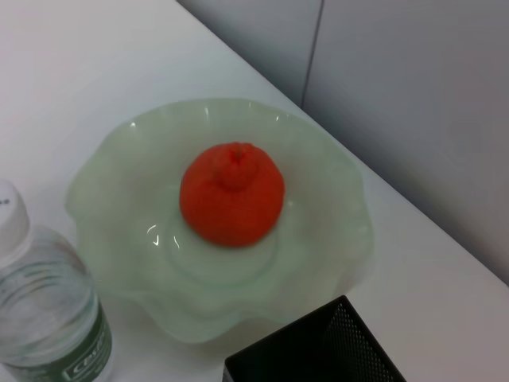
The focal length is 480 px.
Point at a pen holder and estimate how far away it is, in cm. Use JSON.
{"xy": [318, 354], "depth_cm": 24.3}
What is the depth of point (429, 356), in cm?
34.9
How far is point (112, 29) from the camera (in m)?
0.558
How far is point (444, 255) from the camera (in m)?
0.408
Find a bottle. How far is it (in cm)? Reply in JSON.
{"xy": [48, 318], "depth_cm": 23.1}
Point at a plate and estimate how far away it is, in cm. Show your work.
Pixel: (327, 200)
Edge pixels: (182, 102), (254, 318)
Span in the image = √((254 − 182)² + (318 − 102)²) = 228 px
Physical span ≈ 18.7 cm
Distance = focal length × physical span / span in the image = 480 × 18.7 / 228 = 39.4 cm
